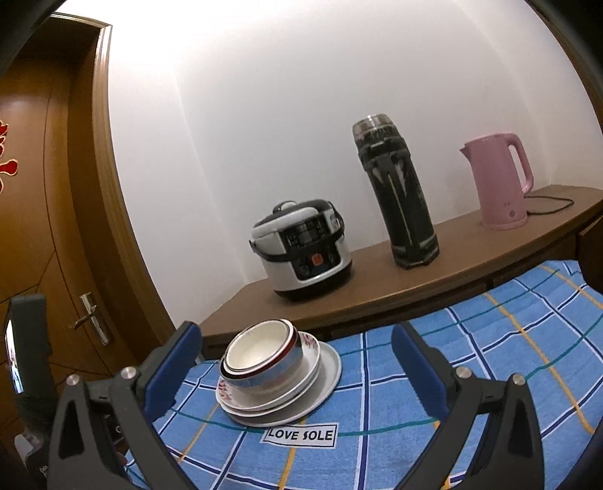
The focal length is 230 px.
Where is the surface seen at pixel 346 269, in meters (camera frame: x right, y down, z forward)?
(0.119, 0.027, 0.520)

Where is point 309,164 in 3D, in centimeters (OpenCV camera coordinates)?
(5.2, -31.9, 74.7)

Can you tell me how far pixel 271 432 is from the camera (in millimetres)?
231

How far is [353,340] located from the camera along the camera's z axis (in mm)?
371

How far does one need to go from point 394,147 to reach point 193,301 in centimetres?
64.6

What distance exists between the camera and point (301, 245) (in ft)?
1.57

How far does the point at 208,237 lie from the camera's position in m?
0.77

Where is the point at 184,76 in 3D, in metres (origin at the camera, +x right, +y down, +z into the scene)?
(-0.526, -0.866, 0.750)

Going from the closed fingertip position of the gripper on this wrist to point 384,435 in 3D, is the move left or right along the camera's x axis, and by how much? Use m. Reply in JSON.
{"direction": "right", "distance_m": 0.094}

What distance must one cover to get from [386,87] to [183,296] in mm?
950

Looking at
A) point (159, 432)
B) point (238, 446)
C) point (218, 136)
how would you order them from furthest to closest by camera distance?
point (218, 136), point (159, 432), point (238, 446)

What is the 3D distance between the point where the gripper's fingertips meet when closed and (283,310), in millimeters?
391

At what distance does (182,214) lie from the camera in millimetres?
675

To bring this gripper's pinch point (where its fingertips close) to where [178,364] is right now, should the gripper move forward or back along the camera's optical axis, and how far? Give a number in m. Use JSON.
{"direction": "back", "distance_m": 0.047}

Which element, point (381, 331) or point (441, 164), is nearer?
point (381, 331)

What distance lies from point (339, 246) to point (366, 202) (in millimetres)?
307

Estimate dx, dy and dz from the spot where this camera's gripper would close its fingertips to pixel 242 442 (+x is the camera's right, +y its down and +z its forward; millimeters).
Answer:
(-69, 203, 94)

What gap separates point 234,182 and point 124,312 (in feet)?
1.97

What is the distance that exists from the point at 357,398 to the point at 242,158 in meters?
0.83

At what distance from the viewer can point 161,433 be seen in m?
0.25

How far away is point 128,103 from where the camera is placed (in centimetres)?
48.1

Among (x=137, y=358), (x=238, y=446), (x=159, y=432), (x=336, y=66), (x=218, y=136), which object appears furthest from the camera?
(x=218, y=136)

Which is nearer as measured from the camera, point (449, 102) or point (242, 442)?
point (242, 442)

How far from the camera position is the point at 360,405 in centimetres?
23.1

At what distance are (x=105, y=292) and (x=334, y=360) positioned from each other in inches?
24.22

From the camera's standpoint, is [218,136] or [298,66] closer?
[298,66]

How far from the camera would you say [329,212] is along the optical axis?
1.693ft
